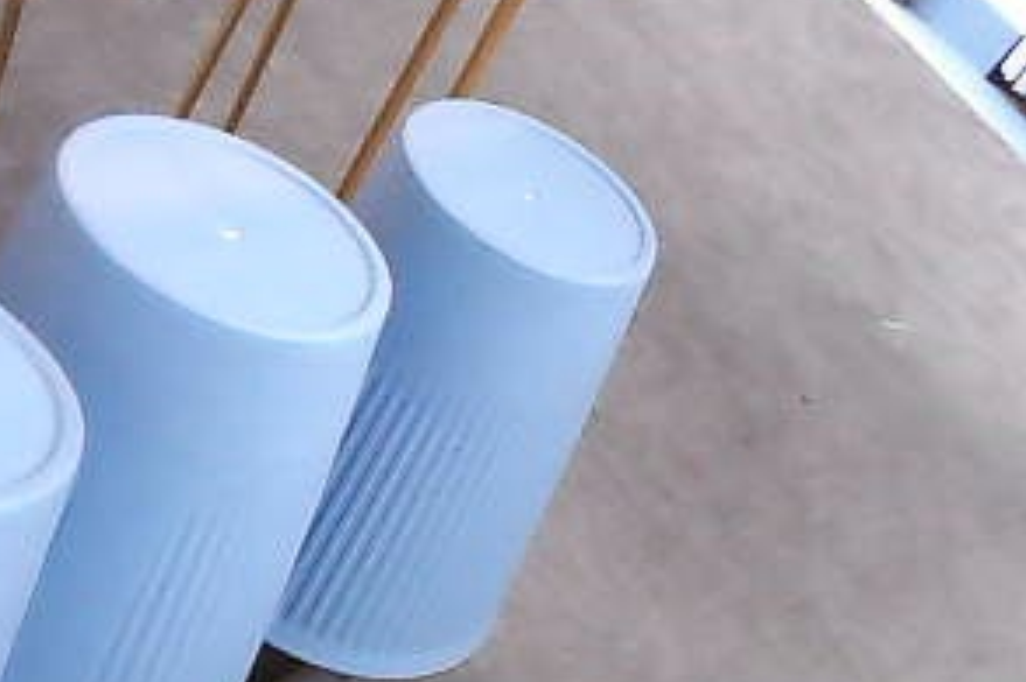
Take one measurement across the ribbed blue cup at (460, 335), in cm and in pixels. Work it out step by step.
Physical size ≈ 12.5 cm
Edge pixels: (319, 666), (549, 129)
Size in pixels = √((549 − 319)² + (666 − 129)²) = 584 px
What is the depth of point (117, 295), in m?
0.238
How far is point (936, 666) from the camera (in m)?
0.562
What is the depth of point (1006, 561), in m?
0.634
